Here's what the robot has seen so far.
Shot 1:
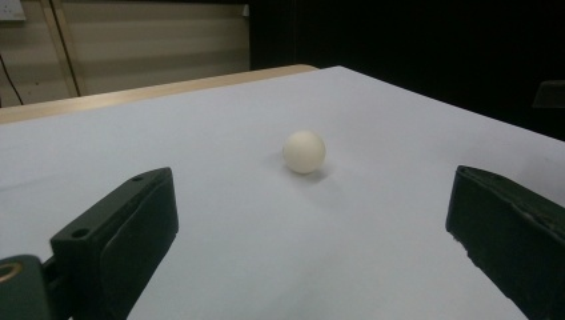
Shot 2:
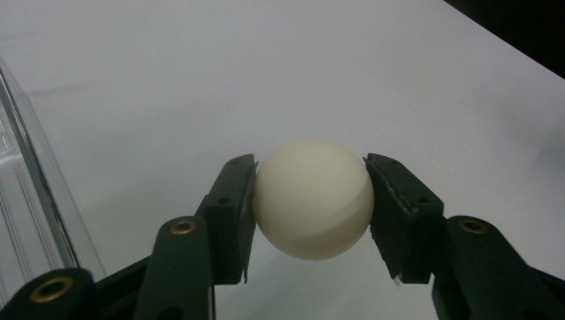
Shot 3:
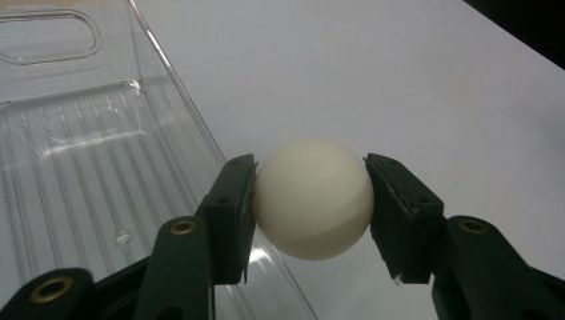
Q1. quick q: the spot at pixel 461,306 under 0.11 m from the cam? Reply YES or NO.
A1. YES

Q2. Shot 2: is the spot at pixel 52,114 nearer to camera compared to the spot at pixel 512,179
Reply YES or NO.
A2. YES

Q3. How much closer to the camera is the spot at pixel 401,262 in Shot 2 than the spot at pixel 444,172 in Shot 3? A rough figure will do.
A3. 0.19 m

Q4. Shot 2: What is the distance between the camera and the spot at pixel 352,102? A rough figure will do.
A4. 0.27 m

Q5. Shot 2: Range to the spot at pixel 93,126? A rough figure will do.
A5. 0.19 m

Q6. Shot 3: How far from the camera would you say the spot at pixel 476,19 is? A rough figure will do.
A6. 0.48 m

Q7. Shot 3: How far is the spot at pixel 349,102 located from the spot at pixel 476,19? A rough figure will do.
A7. 0.37 m

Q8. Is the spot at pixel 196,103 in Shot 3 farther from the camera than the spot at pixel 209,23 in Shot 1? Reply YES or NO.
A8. NO

